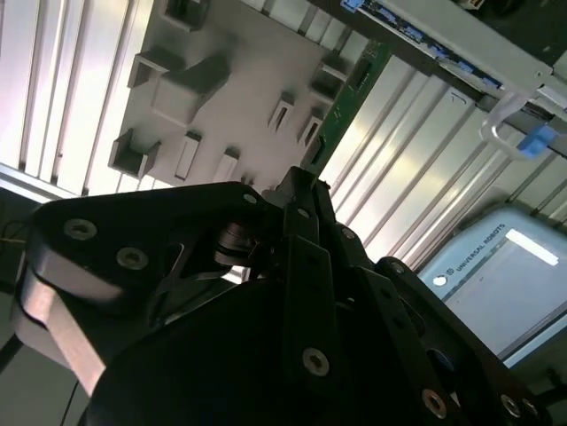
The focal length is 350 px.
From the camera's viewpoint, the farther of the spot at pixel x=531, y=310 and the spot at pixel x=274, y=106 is the spot at pixel x=531, y=310.
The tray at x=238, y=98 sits 37 cm from the camera.
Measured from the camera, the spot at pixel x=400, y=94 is 37 cm away.
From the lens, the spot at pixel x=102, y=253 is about 7 cm away.
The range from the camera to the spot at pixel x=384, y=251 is 48 cm.
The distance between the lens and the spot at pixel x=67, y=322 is 7 cm.
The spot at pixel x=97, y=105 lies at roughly 39 cm from the camera.
